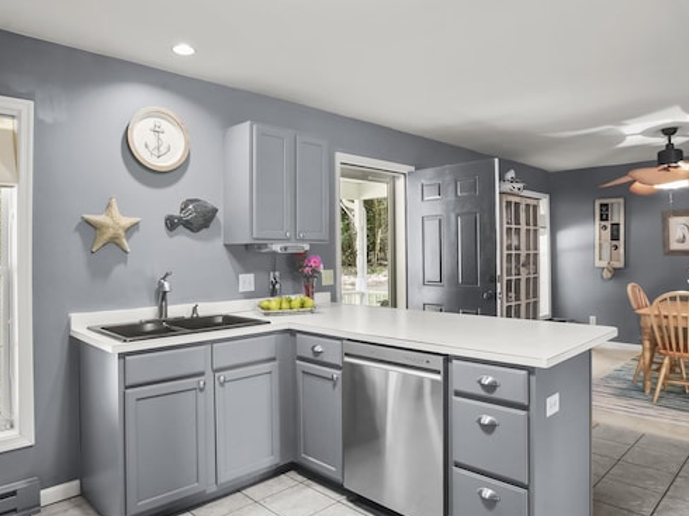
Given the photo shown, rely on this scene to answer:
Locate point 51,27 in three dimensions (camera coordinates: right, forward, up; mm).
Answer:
(-1434, 2461, 1129)

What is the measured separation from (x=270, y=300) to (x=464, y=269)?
1779 mm

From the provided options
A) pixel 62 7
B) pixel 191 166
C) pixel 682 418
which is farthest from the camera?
pixel 682 418

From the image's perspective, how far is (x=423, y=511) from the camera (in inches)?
91.8

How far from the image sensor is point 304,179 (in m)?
3.49

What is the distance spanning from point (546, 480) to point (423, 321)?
1.06 m

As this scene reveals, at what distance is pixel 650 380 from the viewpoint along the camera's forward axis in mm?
4851

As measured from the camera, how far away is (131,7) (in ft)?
7.52

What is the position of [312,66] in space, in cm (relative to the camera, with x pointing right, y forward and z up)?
(-19, 310, 116)

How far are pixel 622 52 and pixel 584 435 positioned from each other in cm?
209

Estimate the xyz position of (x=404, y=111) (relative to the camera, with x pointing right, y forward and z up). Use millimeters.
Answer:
(480, 4146, 1182)

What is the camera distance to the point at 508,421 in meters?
2.04

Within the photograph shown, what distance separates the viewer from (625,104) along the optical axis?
400cm

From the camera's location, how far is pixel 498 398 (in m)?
2.07

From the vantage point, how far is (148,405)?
2.42 meters

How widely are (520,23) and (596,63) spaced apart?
858mm

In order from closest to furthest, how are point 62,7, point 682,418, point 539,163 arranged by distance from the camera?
1. point 62,7
2. point 682,418
3. point 539,163

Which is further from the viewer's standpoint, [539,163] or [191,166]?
[539,163]

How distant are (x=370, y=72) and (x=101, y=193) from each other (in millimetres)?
1754

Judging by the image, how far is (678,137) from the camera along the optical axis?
204 inches

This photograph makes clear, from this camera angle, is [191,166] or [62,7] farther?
[191,166]

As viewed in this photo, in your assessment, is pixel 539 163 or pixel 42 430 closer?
pixel 42 430

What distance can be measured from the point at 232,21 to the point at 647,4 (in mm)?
1921
